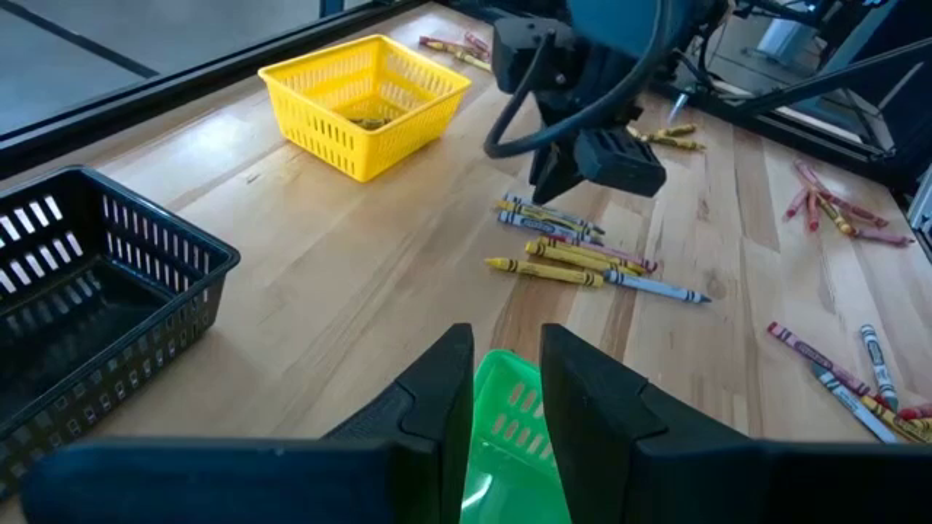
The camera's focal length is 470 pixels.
(1) Which image direction, left or right, takes a centred tool toward the black bin at (114, 270)?
Solution: left
(2) Moving the red crayon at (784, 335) away from the photo's centre by pulling: which side is the puller on, right or left?
Solution: right
(3) Which side of the photo is the red crayon on, right or left?
Solution: right
